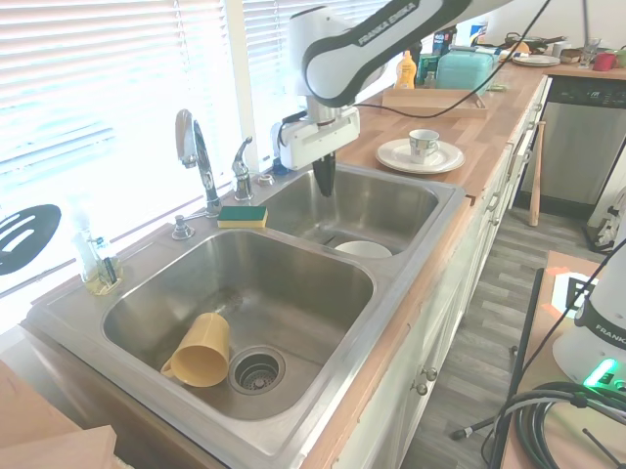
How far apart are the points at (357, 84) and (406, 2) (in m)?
0.118
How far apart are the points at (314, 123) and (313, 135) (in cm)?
2.2
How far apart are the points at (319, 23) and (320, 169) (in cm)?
26.4
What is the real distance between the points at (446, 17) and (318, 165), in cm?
36.4
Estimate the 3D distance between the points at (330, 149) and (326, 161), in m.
0.028
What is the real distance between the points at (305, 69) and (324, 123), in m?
0.158
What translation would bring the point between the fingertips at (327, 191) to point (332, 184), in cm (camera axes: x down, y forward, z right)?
-1.5, -1.4, 1.0
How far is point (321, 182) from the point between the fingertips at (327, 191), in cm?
3.4
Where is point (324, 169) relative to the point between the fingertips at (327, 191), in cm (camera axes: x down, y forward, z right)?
-4.1, -4.7, -0.8
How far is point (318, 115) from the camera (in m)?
0.703
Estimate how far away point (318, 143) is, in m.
0.745
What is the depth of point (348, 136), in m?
0.802
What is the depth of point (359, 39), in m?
0.524
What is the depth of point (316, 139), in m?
0.738
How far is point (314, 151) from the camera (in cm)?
74.5
